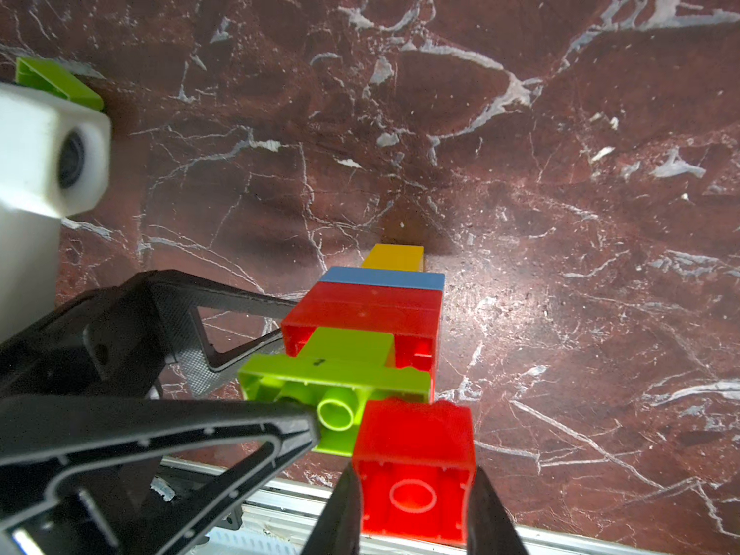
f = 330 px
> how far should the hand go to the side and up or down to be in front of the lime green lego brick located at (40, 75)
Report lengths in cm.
21.3 left, then 10.6 up
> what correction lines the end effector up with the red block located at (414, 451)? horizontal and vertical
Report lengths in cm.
0.0 right, then 1.3 up
